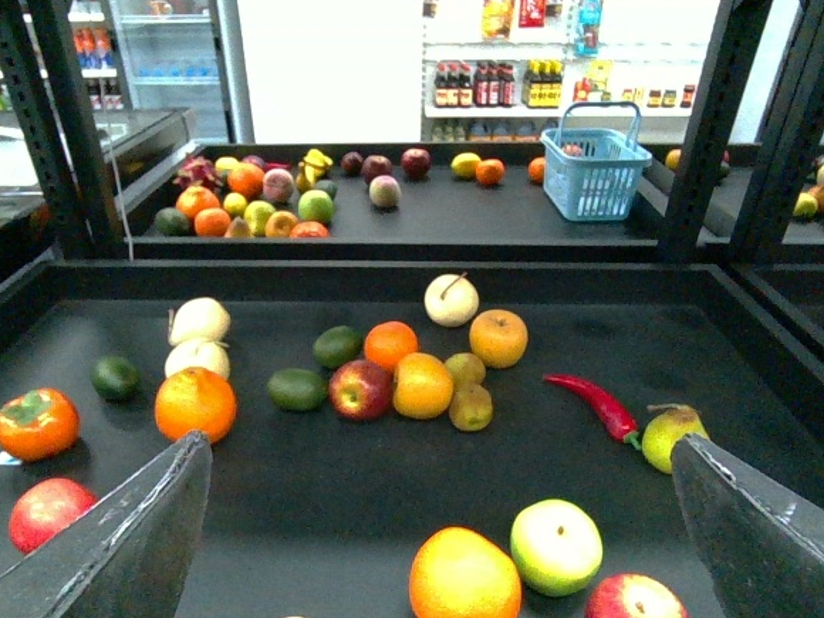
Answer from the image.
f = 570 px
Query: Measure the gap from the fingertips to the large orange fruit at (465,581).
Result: 407mm
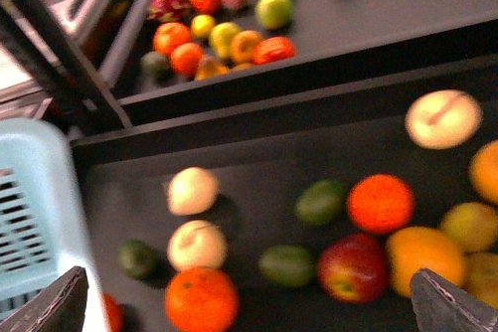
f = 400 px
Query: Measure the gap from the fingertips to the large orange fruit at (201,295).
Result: 417mm
